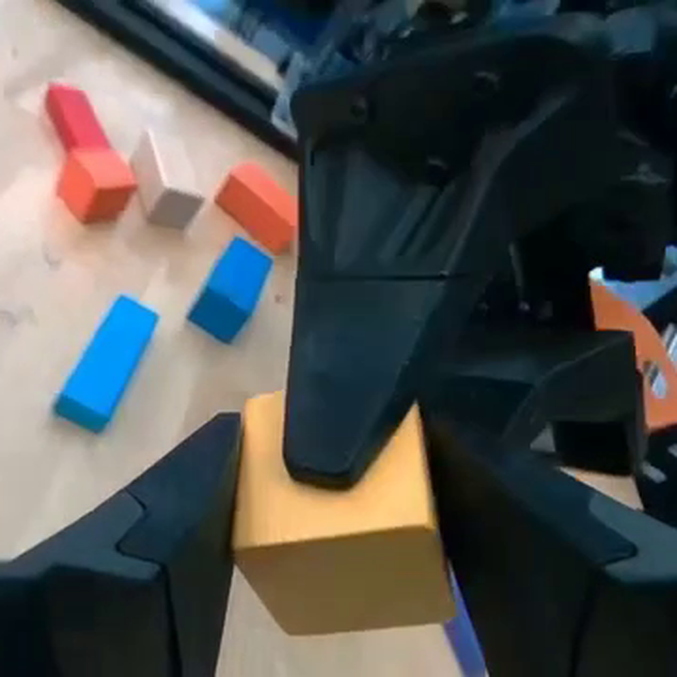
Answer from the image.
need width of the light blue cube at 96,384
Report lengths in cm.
My estimate is 2.4 cm.

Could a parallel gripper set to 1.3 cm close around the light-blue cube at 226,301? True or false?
False

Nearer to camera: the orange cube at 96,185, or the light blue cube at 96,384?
Should be the light blue cube.

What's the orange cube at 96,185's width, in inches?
I'd estimate 1.7 in.

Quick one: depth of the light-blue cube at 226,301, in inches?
13.8 in or so.

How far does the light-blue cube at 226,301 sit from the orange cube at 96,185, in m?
It comes to 0.098 m.

